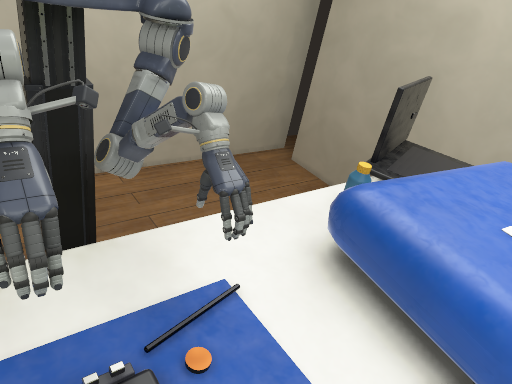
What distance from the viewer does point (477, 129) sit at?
7.071 feet

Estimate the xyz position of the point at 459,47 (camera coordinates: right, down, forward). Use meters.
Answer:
(1.158, -0.822, 2.156)

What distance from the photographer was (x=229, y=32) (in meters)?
2.660

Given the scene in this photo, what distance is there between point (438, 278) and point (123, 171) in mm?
734

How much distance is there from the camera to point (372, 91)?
264.9 cm

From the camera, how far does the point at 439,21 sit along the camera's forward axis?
2218 mm

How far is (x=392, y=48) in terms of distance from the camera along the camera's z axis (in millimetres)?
2477

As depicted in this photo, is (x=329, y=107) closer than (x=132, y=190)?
No

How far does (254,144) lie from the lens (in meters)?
3.367

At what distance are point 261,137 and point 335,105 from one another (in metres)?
0.744

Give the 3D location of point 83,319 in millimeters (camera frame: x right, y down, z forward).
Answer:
(-338, 249, 741)

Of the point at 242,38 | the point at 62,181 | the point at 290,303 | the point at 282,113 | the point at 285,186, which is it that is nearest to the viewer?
the point at 290,303

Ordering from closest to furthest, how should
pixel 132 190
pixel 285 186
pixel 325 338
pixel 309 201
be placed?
pixel 325 338, pixel 309 201, pixel 132 190, pixel 285 186

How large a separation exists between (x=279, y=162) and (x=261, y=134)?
11.75 inches

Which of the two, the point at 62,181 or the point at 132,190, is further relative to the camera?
the point at 132,190

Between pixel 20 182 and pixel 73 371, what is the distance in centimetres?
38.9

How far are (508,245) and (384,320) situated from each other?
1.088 feet

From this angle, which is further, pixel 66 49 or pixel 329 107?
pixel 329 107

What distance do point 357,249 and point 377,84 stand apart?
199.2cm

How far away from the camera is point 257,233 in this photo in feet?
3.588

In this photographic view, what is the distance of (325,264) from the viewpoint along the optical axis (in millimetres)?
1031

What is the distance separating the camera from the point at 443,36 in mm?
2214

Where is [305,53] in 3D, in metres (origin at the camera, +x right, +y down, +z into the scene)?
(0.416, -1.163, 3.180)
